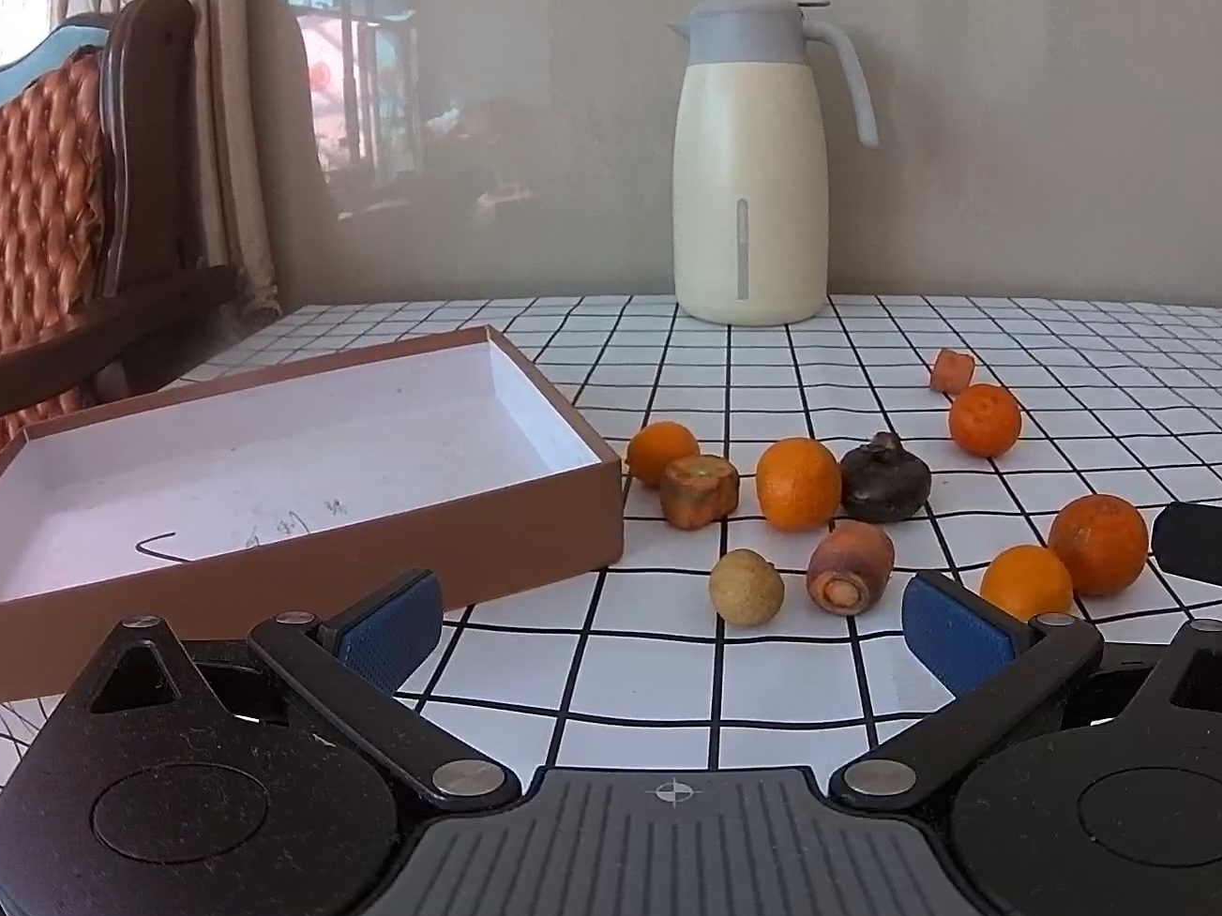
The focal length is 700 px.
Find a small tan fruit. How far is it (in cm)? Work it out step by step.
Position in the image: (746, 586)
Edge pixels: (717, 562), (772, 617)
Size in pixels = sqrt((772 - 717)^2 + (617 - 562)^2) = 78 px
Physical size: about 2.7 cm
Depth = focal length * physical size / size in pixels = 700 * 2.7 / 78 = 24.2 cm
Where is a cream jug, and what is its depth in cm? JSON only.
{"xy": [750, 142], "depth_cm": 51.1}
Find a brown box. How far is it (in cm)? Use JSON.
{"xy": [218, 505], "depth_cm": 30.8}
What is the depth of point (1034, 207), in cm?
62.9
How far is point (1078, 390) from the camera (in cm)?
42.5
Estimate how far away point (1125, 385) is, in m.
0.428
